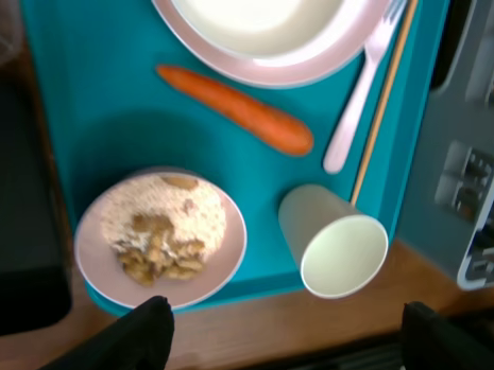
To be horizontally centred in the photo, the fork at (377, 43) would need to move left.
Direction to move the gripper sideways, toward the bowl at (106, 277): left.
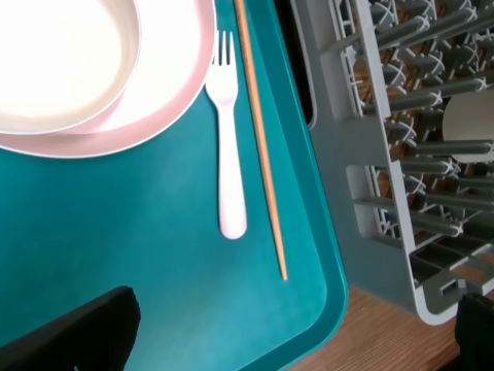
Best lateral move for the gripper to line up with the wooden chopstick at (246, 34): left.
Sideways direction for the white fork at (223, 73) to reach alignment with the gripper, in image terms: right.
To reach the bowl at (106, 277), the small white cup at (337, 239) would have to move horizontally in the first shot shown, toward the left.
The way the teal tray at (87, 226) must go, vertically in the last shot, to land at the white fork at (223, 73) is up.
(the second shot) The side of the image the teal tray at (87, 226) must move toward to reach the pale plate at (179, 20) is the right.
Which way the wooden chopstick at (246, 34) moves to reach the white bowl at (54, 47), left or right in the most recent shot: left.
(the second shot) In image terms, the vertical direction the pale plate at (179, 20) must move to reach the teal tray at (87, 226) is down.
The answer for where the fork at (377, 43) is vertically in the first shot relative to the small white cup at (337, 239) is up.
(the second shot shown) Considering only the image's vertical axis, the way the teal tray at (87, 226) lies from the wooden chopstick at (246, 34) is down.
